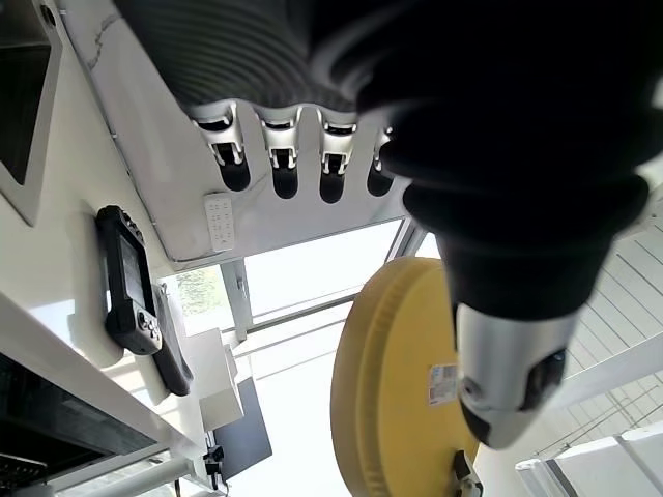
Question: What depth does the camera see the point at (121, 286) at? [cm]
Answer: 35.5 cm

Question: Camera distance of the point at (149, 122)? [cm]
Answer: 65.9 cm

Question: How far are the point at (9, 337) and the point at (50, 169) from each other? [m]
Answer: 0.163 m

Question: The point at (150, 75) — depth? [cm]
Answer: 60.0 cm

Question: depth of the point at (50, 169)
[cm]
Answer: 29.3 cm

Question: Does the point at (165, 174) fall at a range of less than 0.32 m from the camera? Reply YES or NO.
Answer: NO

